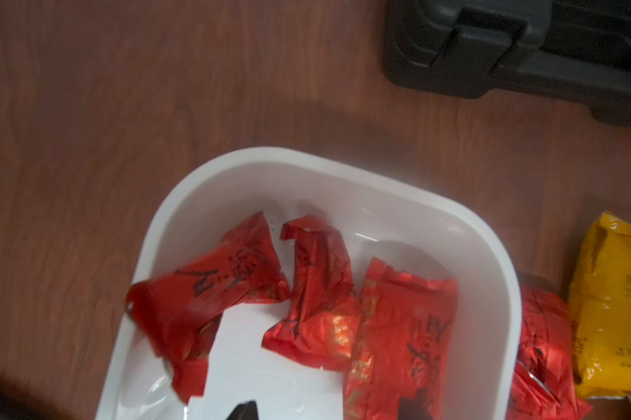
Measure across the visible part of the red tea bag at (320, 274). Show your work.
Real span ≈ 7.4 cm
Endpoints: (305, 364), (329, 225)
Apparent span = √((329 - 305)² + (364 - 225)²) = 141 px
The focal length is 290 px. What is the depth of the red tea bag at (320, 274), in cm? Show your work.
Distance from the camera = focal length × real span / apparent span = 290 × 7.4 / 141 = 15.2 cm
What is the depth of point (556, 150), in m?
0.218
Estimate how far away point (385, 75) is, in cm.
20.2
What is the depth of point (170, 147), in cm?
18.3
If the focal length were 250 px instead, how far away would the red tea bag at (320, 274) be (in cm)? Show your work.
Distance from the camera = focal length × real span / apparent span = 250 × 7.4 / 141 = 13.1 cm
